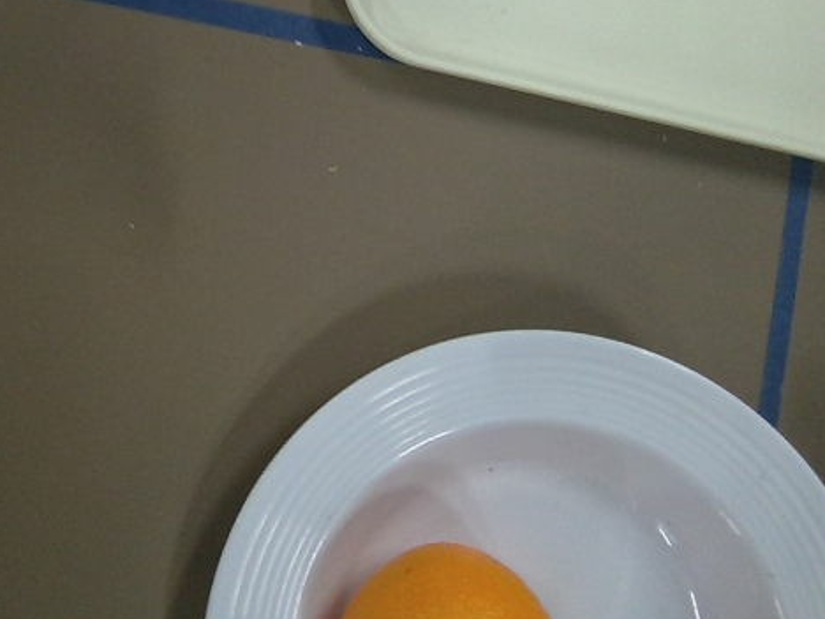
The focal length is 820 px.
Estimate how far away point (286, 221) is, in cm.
29.3
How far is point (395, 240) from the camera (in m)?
0.300
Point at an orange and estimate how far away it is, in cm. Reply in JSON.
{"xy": [441, 593], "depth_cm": 26.7}
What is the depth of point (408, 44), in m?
0.292
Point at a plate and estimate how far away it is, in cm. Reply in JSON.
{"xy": [658, 514], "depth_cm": 30.0}
